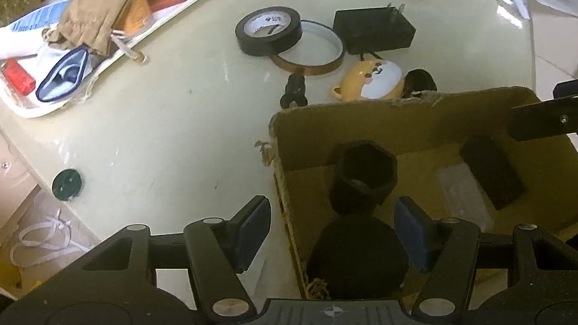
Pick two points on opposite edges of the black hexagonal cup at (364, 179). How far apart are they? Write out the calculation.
True size: about 4.1 cm
Opposite edges: (335, 173), (394, 186)
Size in the image = sqrt((394 - 335)^2 + (186 - 173)^2) = 60 px
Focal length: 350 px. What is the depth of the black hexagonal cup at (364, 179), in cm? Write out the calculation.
Distance from the camera = focal length * true size / size in the image = 350 * 4.1 / 60 = 23.9 cm
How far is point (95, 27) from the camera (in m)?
0.268
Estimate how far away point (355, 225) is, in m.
0.211
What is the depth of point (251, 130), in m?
0.304
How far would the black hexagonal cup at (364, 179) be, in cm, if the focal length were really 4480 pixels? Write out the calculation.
Distance from the camera = focal length * true size / size in the image = 4480 * 4.1 / 60 = 306.1 cm
